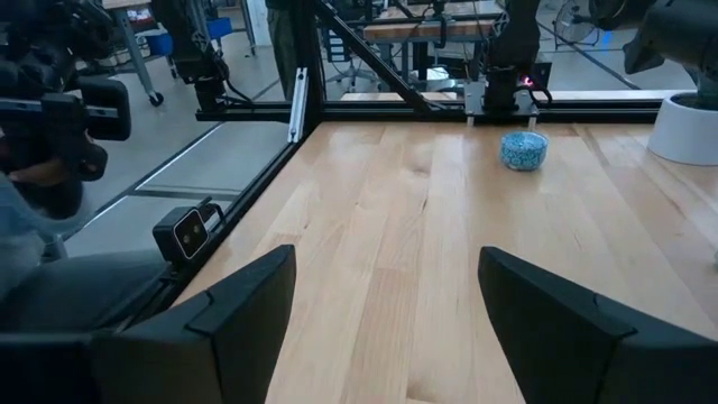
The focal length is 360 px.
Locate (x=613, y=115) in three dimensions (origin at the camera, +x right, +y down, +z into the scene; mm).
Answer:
(447, -148, 629)

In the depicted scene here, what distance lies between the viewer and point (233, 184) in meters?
2.278

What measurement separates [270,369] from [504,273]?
0.203 feet

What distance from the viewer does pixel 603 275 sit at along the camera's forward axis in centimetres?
33.9

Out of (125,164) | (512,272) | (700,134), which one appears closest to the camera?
(512,272)

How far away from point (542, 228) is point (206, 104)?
70.0 cm

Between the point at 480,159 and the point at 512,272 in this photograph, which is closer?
the point at 512,272

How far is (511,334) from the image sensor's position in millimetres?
89

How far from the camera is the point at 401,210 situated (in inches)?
17.99

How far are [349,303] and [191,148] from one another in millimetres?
2852

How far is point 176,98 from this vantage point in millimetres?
4128

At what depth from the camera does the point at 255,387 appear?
7.7 cm

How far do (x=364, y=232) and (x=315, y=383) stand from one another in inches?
7.29

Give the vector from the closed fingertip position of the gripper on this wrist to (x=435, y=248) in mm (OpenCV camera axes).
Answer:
(74, 33, 280)

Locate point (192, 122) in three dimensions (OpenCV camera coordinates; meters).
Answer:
(-1.520, -0.714, 3.346)

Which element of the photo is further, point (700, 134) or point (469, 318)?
point (700, 134)

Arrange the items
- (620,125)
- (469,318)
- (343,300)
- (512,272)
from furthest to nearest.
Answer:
(620,125), (343,300), (469,318), (512,272)

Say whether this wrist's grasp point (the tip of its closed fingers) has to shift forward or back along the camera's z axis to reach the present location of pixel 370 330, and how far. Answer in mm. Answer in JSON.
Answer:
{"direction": "forward", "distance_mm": 199}

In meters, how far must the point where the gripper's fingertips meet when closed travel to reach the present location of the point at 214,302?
0.055

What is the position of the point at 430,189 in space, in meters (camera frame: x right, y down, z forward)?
(0.099, -0.015, 0.493)

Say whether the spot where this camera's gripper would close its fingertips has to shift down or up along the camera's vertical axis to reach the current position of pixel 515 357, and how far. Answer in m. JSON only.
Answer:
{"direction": "down", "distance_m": 0.019}

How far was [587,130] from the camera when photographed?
613 millimetres

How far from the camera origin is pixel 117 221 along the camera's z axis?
2.014 metres

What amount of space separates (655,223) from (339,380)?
1.242ft

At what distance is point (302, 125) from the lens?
687mm

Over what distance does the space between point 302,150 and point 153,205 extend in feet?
6.116

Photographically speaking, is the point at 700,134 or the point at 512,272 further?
the point at 700,134
